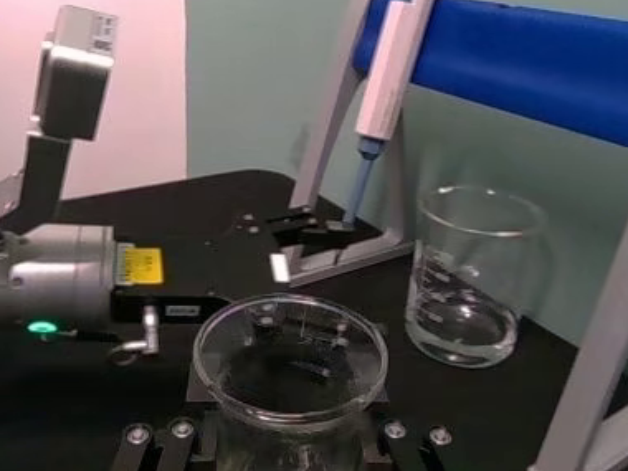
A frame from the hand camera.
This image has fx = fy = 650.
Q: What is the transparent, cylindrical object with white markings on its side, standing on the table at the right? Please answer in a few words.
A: A glass beaker.
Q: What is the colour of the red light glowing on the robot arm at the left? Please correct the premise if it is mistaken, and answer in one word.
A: Green.
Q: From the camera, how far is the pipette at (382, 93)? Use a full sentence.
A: The range from the camera to the pipette at (382, 93) is 48.9 centimetres.
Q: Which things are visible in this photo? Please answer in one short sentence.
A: The photo shows two clear glass beakers, a pipette, a robot arm with a gripper, and a grey and blue stand on a black table.
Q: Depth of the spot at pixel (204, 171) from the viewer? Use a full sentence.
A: Looking through the camera, the spot at pixel (204, 171) is about 108.7 centimetres away.
